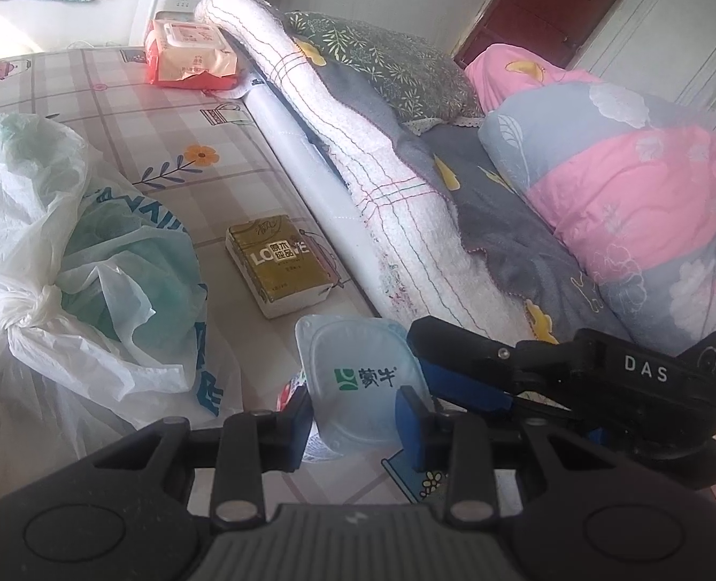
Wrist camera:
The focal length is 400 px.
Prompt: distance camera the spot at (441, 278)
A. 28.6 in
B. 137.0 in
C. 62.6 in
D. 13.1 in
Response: D

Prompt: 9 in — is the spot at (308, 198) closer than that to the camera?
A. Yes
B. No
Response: B

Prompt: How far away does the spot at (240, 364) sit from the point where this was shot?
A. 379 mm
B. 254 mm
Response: B

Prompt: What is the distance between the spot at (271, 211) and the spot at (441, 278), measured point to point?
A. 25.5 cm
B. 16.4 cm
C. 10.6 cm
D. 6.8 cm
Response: B

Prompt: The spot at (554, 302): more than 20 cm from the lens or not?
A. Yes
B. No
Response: A

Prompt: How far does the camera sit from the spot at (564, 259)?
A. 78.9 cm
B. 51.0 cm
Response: B

